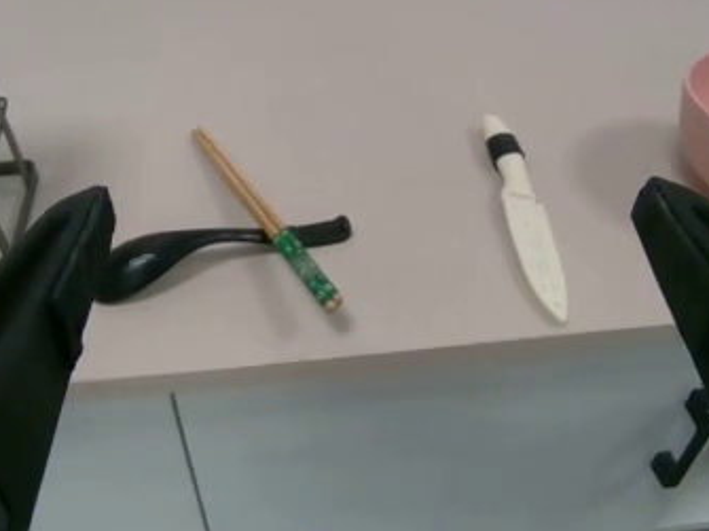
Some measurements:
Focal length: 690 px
Taking point (701, 261) as the closer one, how much farther is the chopsticks at (265, 212)?
Something like 333 mm.
For this image, determine the depth of point (136, 15).
About 706 mm from the camera.
Out of point (530, 254) and point (638, 500), which is closer in?
Point (530, 254) is in front.
is the camera less than 400 mm away from point (94, 89)
True or false?
false
Depth to point (538, 104), please.
Around 583 mm.
At what distance from the camera does point (445, 339) appear?
Looks like 393 mm.
How far from point (94, 89) is the chopsticks at (265, 212)?
It's about 257 mm.
